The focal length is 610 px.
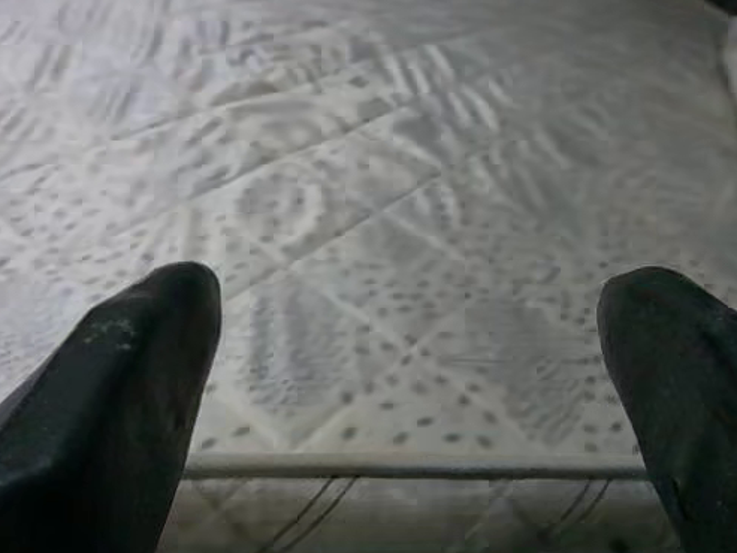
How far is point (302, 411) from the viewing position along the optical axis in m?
0.313

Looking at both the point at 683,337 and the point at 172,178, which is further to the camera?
the point at 172,178

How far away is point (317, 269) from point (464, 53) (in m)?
0.454

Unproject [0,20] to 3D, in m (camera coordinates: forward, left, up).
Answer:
(0.575, 0.351, 0.245)

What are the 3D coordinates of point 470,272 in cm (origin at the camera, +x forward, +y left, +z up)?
(41.6, -6.9, 0.2)

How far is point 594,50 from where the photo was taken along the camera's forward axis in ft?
2.768

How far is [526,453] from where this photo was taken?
1.048 feet

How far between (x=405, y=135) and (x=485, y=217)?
0.124 m

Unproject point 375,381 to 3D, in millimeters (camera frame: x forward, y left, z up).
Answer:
(334, -4, -58)

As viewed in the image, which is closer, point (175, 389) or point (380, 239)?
point (175, 389)

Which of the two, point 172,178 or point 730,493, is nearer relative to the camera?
point 730,493

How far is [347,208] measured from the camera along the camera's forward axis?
44.7 cm

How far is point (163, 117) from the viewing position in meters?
0.498

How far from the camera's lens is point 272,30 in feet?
2.192

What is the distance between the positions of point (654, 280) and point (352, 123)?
0.478m

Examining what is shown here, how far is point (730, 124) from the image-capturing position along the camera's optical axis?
28.90 inches

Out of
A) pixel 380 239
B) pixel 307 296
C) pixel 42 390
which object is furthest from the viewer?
pixel 380 239

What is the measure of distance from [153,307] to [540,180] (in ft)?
1.619

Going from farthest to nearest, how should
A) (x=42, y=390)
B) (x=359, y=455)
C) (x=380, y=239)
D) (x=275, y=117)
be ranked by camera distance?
(x=275, y=117) → (x=380, y=239) → (x=359, y=455) → (x=42, y=390)

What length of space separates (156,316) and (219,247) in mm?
324

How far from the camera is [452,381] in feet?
1.127

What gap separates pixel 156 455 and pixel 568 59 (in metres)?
0.836

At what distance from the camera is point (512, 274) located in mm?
424
